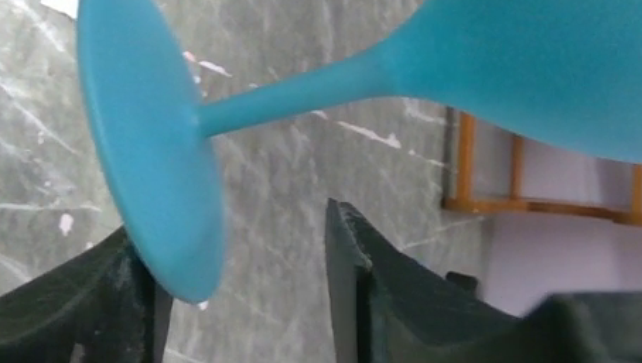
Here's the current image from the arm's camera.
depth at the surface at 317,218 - 39.8 cm
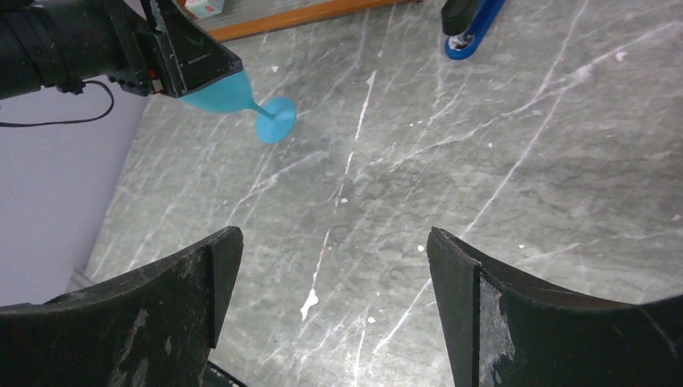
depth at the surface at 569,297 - 7.4 cm
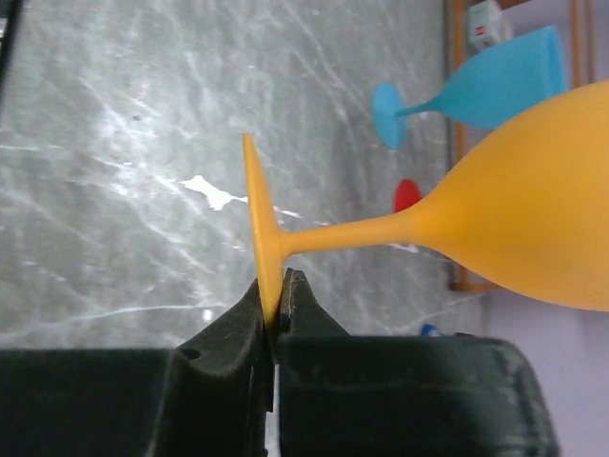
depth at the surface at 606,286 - 11.8 cm
